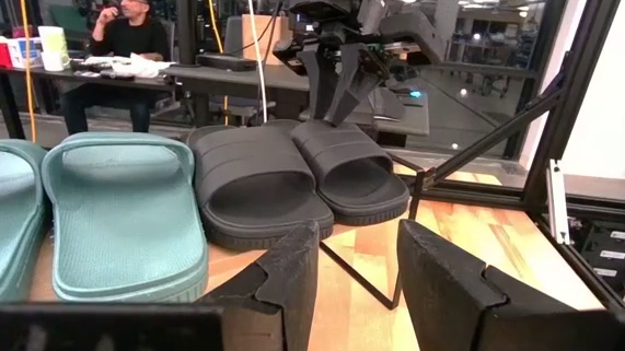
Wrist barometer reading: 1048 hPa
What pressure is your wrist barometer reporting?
1048 hPa
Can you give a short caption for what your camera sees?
Slide sandals on a wooden tabletop
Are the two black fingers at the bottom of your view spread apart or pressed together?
Spread apart
Is distance camera to the black slides at column 301, row 177 smaller than 40 cm?
yes
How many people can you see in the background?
One
